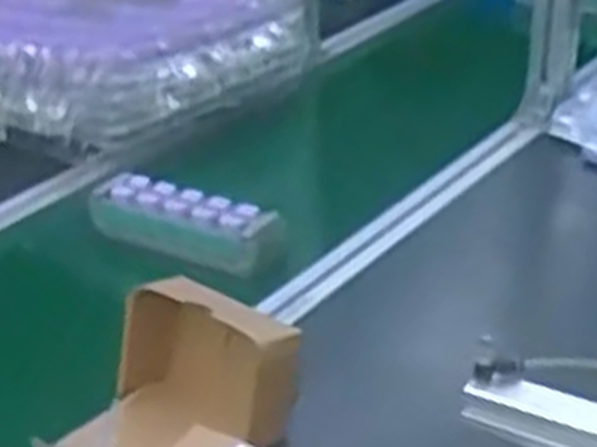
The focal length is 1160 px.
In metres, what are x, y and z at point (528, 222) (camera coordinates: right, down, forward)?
(0.251, 0.001, 1.309)

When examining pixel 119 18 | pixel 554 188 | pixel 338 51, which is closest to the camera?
pixel 554 188

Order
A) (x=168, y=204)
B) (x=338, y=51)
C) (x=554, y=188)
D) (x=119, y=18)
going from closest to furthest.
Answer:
(x=168, y=204) → (x=554, y=188) → (x=119, y=18) → (x=338, y=51)

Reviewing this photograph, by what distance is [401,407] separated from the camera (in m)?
1.355

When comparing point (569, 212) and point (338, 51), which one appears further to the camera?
point (338, 51)

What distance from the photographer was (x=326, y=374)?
4.373 ft

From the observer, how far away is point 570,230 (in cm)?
130.3

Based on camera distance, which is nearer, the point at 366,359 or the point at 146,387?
the point at 146,387

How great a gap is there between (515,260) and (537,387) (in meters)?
0.703

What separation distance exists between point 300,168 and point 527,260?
1.338 feet

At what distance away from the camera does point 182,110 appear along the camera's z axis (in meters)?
1.293

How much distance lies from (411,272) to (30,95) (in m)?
0.472

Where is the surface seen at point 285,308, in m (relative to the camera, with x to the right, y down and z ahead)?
(-0.011, 0.073, 0.995)

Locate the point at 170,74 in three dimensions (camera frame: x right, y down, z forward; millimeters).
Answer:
(-136, -157, 1243)

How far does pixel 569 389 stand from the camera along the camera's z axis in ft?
2.100

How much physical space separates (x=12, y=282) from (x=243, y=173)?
41.0 centimetres

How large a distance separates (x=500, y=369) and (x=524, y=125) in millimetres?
780

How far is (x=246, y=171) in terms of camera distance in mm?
1506

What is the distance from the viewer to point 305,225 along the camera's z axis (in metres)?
1.692

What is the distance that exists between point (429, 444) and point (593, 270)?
0.270 metres

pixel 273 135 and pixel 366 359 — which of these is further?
pixel 273 135

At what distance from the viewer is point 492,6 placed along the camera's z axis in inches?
105.22

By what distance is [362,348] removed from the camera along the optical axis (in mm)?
1347
